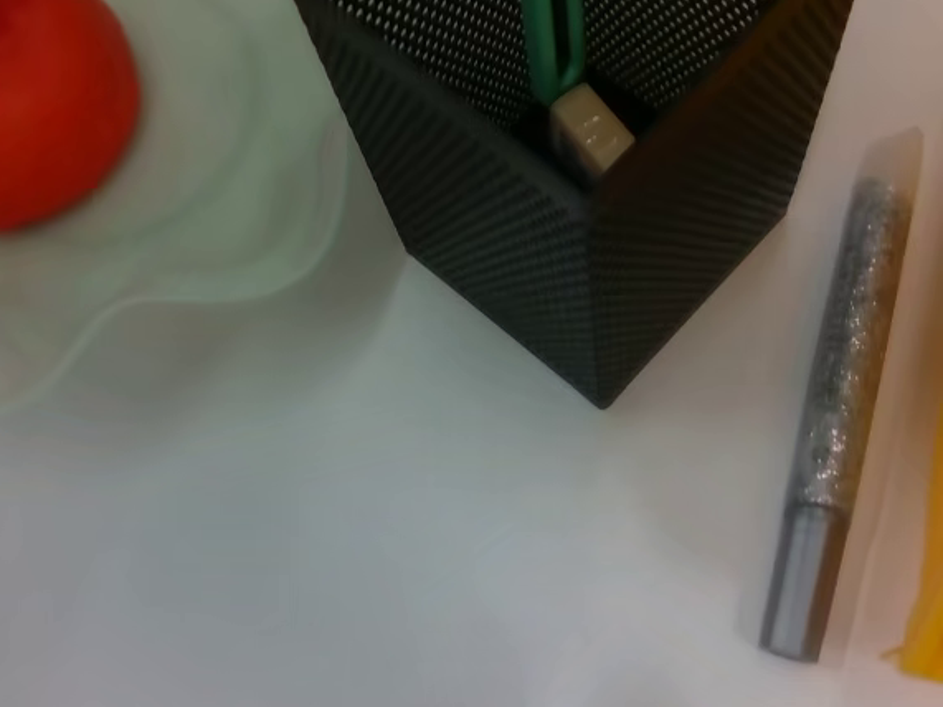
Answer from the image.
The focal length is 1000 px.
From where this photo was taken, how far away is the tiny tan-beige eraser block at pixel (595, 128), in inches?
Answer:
About 9.8 inches
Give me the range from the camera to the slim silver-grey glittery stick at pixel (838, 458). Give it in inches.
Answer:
About 9.0 inches
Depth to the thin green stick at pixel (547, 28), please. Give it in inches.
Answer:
About 9.0 inches
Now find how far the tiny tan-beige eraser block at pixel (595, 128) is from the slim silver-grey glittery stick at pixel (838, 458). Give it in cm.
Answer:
About 9.7 centimeters
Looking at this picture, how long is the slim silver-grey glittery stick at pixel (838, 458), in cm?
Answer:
About 13.5 centimeters
